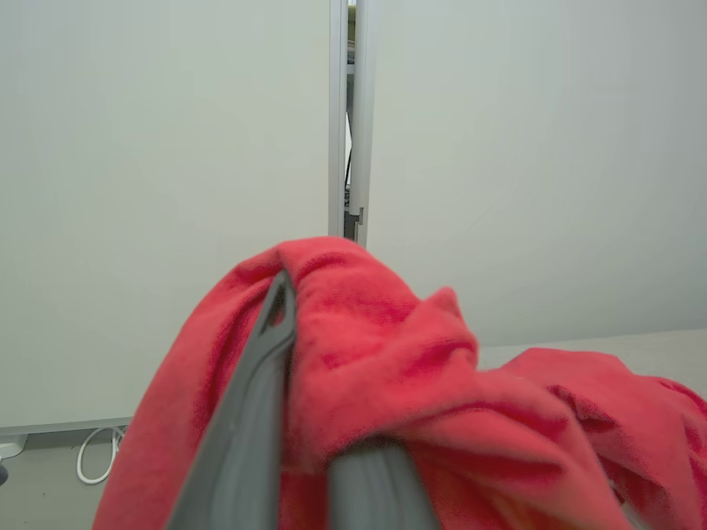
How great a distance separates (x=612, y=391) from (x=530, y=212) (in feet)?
2.07

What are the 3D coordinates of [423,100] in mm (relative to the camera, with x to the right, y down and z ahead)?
(121, -289, 651)

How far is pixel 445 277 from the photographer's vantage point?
30.95 inches

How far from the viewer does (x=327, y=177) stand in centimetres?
65.5

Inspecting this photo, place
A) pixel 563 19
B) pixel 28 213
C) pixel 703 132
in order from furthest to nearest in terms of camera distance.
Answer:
pixel 703 132 > pixel 563 19 > pixel 28 213

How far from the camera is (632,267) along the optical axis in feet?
2.95

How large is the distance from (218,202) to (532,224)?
633 millimetres

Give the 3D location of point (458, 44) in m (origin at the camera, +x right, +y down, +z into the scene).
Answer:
(0.177, -0.377, 0.633)

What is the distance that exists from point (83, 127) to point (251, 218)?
12.05 inches

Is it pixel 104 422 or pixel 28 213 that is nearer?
pixel 28 213

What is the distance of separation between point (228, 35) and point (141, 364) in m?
0.62

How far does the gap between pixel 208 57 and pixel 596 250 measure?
87.8 cm

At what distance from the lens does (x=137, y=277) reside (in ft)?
2.04

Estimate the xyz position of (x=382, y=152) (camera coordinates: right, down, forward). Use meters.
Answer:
(0.050, -0.203, 0.665)

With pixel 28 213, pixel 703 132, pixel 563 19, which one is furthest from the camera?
pixel 703 132

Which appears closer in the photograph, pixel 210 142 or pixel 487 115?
pixel 210 142

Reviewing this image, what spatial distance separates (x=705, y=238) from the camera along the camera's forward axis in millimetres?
927

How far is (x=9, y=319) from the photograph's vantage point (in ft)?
1.91

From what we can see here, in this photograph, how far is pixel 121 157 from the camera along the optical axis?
21.76 inches

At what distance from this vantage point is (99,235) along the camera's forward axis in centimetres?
58.0

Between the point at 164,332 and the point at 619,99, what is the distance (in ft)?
3.27

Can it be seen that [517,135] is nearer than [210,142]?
No

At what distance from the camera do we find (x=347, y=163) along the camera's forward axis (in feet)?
2.22
